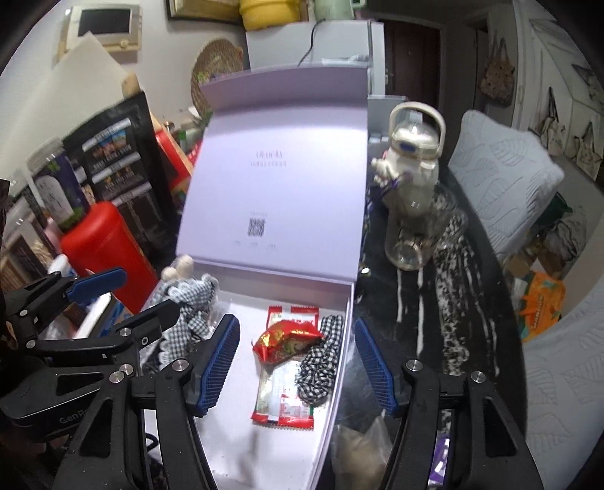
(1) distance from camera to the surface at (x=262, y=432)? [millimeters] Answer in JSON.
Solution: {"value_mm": 174}
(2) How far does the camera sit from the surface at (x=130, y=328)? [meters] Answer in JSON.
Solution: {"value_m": 0.098}
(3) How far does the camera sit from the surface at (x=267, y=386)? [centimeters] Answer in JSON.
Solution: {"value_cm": 20.1}
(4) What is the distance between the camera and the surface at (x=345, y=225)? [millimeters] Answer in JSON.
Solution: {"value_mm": 230}
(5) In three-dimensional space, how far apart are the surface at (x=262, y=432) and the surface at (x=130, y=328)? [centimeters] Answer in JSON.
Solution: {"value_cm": 16.1}
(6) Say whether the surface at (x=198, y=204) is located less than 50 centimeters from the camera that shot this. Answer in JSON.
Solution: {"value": true}
